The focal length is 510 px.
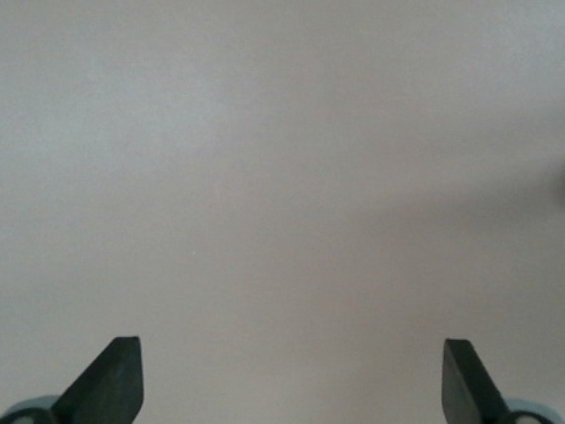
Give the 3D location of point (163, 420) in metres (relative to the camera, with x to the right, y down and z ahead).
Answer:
(-0.148, 0.262, 0.673)

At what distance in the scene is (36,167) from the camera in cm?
62.4

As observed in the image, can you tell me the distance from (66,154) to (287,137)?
0.859 feet

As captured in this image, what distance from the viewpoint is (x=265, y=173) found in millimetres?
607

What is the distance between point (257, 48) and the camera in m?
0.581

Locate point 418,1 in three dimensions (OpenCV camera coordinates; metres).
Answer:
(0.156, -0.241, 0.561)

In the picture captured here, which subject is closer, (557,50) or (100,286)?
(557,50)

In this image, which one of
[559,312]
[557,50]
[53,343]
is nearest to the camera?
[557,50]

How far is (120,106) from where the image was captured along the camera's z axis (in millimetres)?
604

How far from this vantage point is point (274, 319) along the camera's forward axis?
64.0 centimetres

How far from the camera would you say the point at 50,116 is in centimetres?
61.1

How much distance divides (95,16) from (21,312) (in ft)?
1.208

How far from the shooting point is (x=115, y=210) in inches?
24.68

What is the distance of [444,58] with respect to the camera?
57.0cm

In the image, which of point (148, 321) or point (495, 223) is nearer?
point (495, 223)

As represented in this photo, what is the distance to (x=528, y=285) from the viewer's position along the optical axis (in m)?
0.612

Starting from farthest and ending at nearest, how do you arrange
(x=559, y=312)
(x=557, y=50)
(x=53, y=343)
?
1. (x=53, y=343)
2. (x=559, y=312)
3. (x=557, y=50)

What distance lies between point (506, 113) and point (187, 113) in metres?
0.375

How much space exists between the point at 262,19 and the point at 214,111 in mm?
120

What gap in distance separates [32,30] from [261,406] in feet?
1.727

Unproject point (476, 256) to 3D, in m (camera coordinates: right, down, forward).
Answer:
(0.236, 0.054, 0.610)

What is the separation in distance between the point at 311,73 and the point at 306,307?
0.282m
